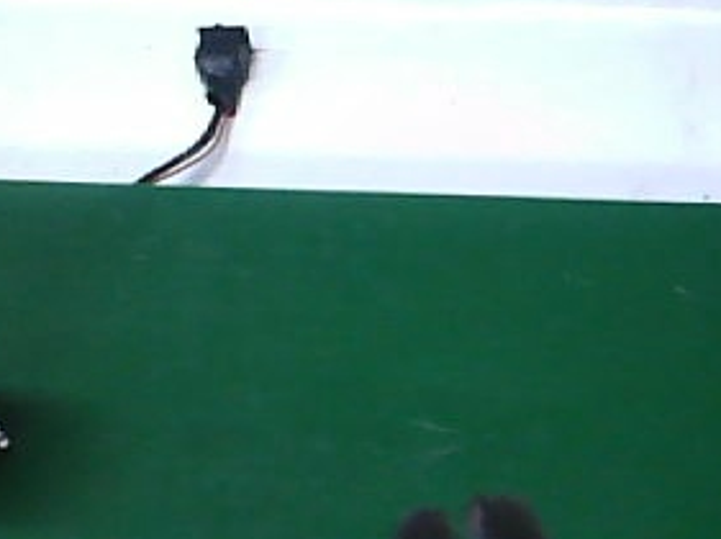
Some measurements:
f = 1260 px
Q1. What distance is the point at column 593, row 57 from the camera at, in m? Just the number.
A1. 0.509

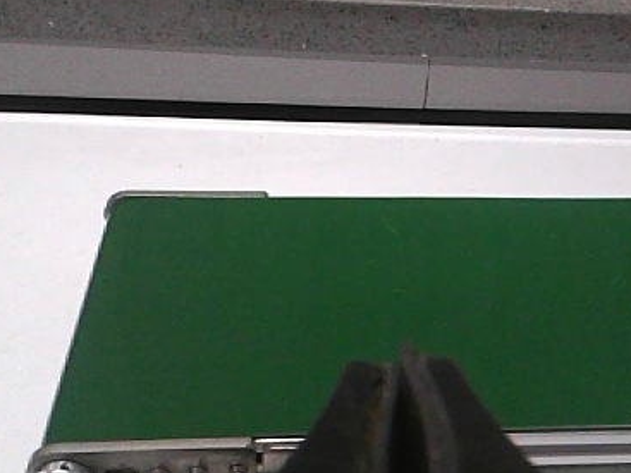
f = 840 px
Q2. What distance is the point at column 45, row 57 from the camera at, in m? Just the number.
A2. 0.601

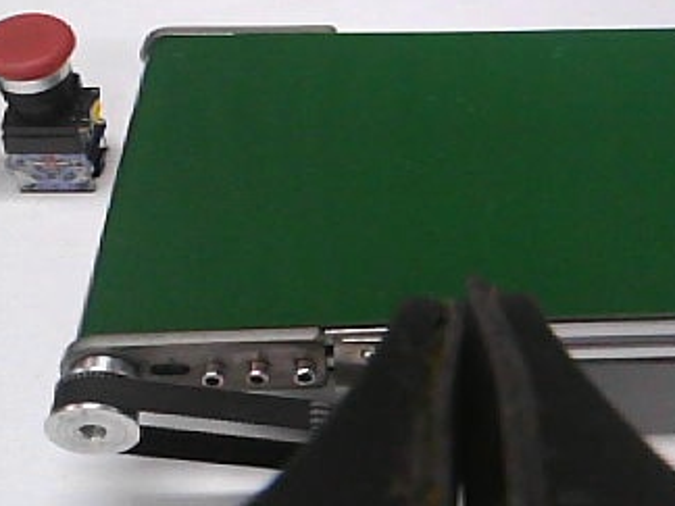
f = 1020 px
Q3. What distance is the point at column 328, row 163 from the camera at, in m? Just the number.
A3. 0.380

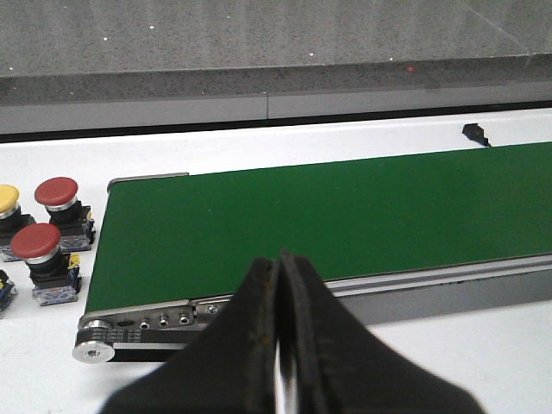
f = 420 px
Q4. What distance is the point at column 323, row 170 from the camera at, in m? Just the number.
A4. 0.439

